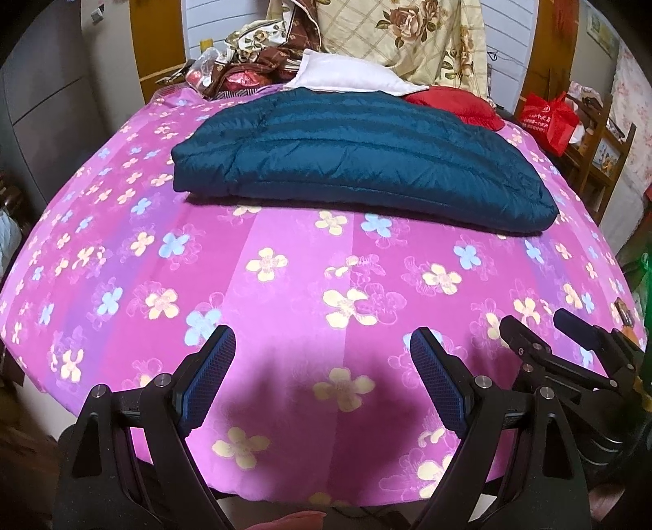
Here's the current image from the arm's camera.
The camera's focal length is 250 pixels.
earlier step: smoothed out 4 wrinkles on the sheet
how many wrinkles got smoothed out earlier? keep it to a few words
4 wrinkles
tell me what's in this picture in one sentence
a bed with a pink and purple floral sheet has a folded dark blue quilt near the pillows, with black gripper jaws in the foreground and a wooden chair holding a red bag at the back right.
What is the distance between the camera and point column 432, row 420?
The camera is 159 mm from point column 432, row 420.
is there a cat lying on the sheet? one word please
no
Say the depth of point column 496, row 358.
Approximately 187 mm.
What is the Euclidean distance between point column 432, row 420 and the white pillow at column 346, row 73?
Looks like 844 mm.
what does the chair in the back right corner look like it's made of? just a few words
brown wood
How far off is the white pillow at column 346, row 73 from whoever took this picture?
About 603 mm.
